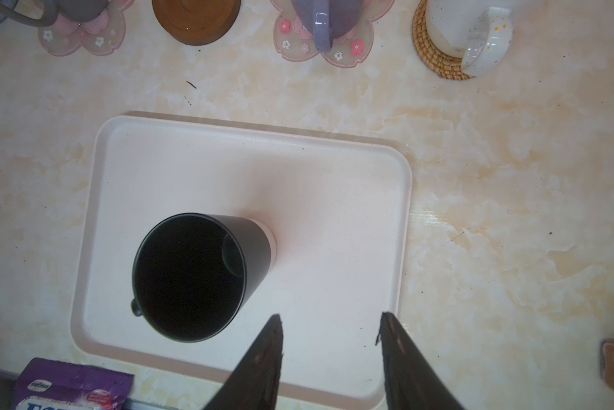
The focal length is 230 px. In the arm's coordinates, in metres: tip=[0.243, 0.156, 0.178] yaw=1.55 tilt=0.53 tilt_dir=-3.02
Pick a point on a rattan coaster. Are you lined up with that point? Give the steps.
Rattan coaster: at (444, 64)
Spot straight below the gripper: (342, 256)
Offset right in the image ≈ 0.114 m
Offset up in the image ≈ 0.199 m
Image right, in the arm's axes = (cos(yaw), sin(yaw)) = (cos(1.55), sin(1.55)) = (0.021, 1.000)
Image up, in the arm's axes = (-sin(yaw), cos(yaw)) = (-1.000, 0.021)
Move = offset right × image right + offset up × image up = 0.114 × (0.021, 1.000) + 0.199 × (-1.000, 0.021) = (-0.197, 0.118) m
Target = tip + move = (0.243, 0.156) + (-0.197, 0.118) = (0.046, 0.274) m
Distance to move = √((-0.197)² + 0.118²) = 0.230 m
Lined up (within 0.02 m)? 0.230 ≥ 0.02, so no
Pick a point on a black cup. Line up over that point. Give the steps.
Black cup: at (185, 302)
Spot straight below the gripper: (342, 256)
Offset right in the image ≈ -0.131 m
Offset up in the image ≈ -0.026 m
Image right, in the arm's axes = (cos(yaw), sin(yaw)) = (cos(1.55), sin(1.55)) = (0.021, 1.000)
Image up, in the arm's axes = (-sin(yaw), cos(yaw)) = (-1.000, 0.021)
Move = offset right × image right + offset up × image up = -0.131 × (0.021, 1.000) + (-0.026) × (-1.000, 0.021) = (0.023, -0.132) m
Target = tip + move = (0.243, 0.156) + (0.023, -0.132) = (0.266, 0.024) m
Distance to move = √(0.023² + (-0.132)²) = 0.134 m
Lined up before the move (within 0.02 m)? 0.134 ≥ 0.02, so no
